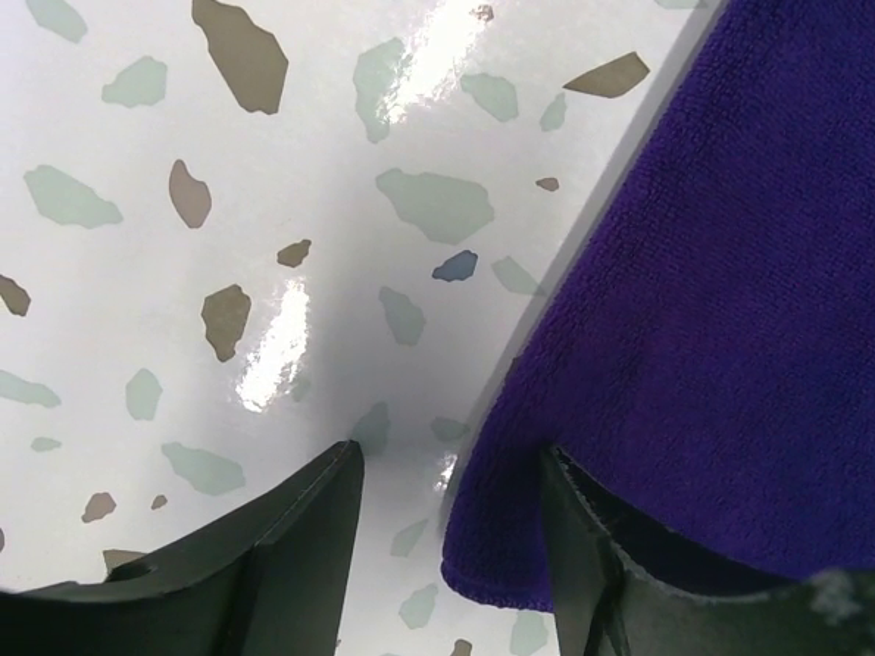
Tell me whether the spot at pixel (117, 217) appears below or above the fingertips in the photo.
The spot at pixel (117, 217) appears above the fingertips in the photo.
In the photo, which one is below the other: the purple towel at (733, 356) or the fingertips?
In the photo, the fingertips are below the purple towel at (733, 356).
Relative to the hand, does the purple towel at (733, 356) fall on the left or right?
The answer is right.
